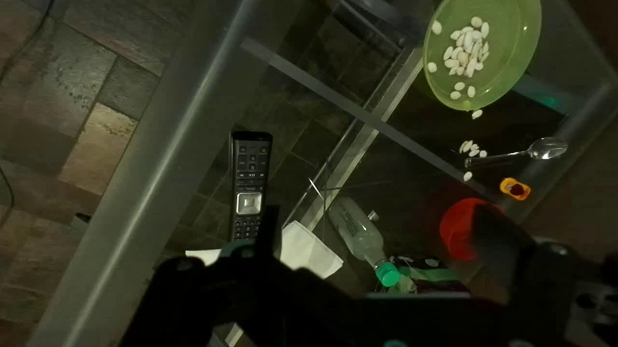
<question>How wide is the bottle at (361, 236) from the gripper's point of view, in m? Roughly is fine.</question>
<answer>I'd say 0.05 metres.</answer>
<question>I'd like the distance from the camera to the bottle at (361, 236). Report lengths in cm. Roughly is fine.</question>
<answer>Around 48 centimetres.</answer>
